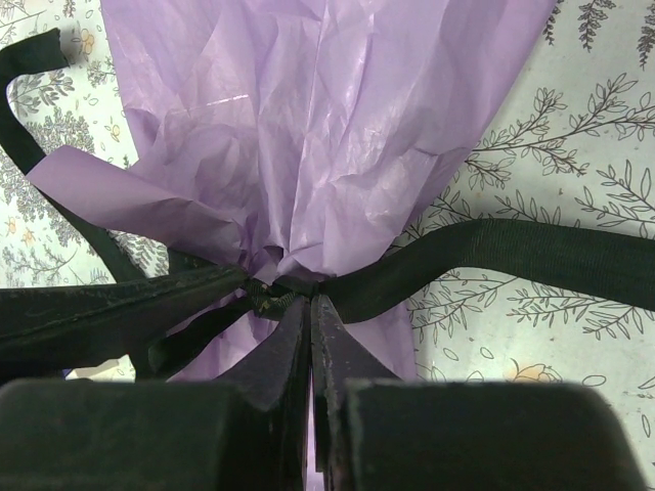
Q: Now find how far the point at (89,166) is from the point at (23,313). Give it in mm. Reply in plain English.
A: Going straight from the point at (23,313) to the point at (89,166) covers 75 millimetres.
Q: How far would I have to move to get from the point at (638,351) to the point at (583,295) in a straight line? Give it in mm. Reply in plain English.
A: The distance from the point at (638,351) to the point at (583,295) is 26 millimetres.
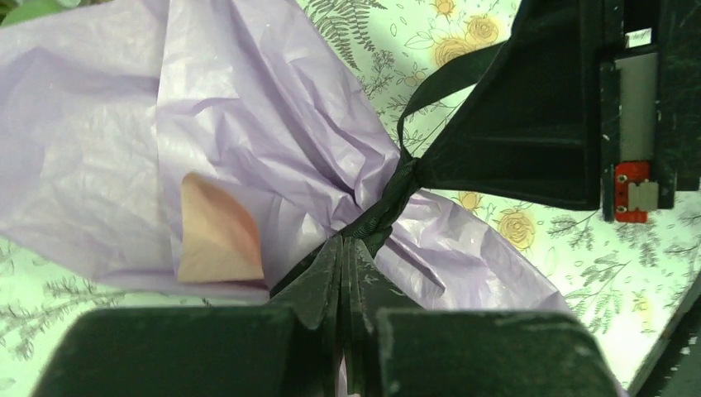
Q: Now find how far the point at (224,90) is from the point at (641,85). Give it in mm. Reply in plain English.
A: Going straight from the point at (641,85) to the point at (224,90) covers 180 millimetres.
Q: How far would I have to move to get from the point at (473,217) to the point at (344,55) in a straight line? Give it in mm. Reply in plain English.
A: The distance from the point at (473,217) to the point at (344,55) is 157 millimetres.
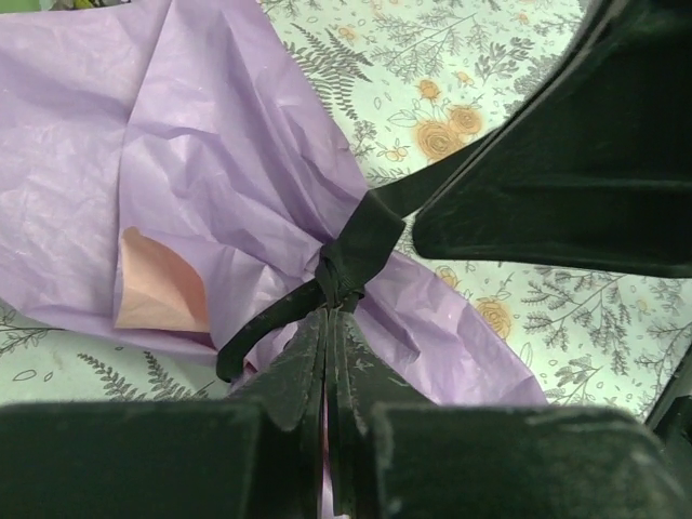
Q: Now find how far the point at (353,110) is from the point at (612,120). Give it in mm. Reply in plain English.
A: Going straight from the point at (612,120) to the point at (353,110) covers 242 millimetres.
Q: How far would I have to move to get from the point at (406,247) to the point at (457,116) in a straight line? Give it in mm. Reply in plain English.
A: The distance from the point at (406,247) to the point at (457,116) is 143 millimetres.
